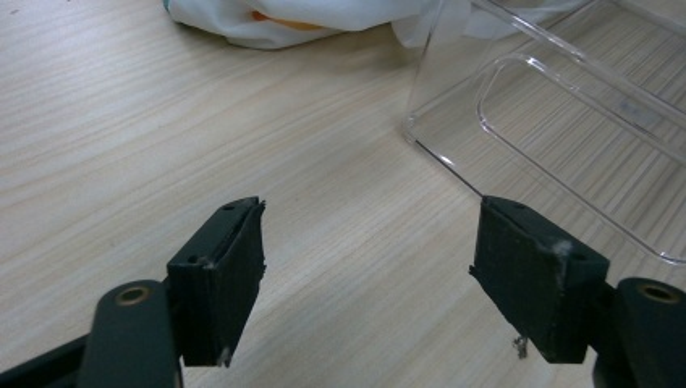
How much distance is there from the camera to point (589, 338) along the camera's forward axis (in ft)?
0.222

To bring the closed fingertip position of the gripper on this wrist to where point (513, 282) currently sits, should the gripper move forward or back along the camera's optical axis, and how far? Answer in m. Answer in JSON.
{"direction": "back", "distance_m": 0.033}

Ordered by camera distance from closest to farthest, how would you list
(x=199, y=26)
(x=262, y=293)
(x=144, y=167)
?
(x=262, y=293) < (x=144, y=167) < (x=199, y=26)

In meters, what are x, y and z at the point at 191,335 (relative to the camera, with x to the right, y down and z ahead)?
(-0.029, 0.027, 0.068)

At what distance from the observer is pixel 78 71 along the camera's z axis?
0.615ft

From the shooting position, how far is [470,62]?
21.9cm

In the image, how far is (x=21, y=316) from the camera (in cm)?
12.0

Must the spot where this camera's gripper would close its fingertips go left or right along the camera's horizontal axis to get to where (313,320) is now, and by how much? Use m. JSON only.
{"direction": "left", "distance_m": 0.021}

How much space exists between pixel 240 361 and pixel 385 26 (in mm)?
220

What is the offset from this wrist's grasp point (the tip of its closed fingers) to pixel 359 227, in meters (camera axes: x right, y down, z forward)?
(-0.002, 0.007, 0.039)

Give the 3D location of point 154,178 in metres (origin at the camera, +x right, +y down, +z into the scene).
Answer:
(-0.084, -0.007, 0.155)

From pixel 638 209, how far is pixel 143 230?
0.751 ft

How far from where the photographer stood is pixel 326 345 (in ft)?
0.410

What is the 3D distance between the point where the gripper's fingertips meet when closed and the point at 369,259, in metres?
0.037

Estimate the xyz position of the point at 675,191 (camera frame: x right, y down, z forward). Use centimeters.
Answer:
(17.2, -0.1, 18.1)

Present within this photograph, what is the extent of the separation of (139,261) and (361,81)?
0.480 ft

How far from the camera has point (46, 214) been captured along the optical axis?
0.141 m

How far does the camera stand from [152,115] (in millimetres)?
176

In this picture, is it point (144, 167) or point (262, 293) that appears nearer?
point (262, 293)

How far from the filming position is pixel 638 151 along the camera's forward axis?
0.639 ft

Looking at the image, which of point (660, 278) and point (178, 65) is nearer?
point (660, 278)

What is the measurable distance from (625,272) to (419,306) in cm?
9.5

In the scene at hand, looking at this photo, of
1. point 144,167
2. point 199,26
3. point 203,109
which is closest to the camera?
point 144,167

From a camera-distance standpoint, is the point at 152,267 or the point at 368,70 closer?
the point at 152,267

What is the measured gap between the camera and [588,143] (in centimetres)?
19.5

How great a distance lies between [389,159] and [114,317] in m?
0.137

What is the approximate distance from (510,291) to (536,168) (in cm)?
12.0
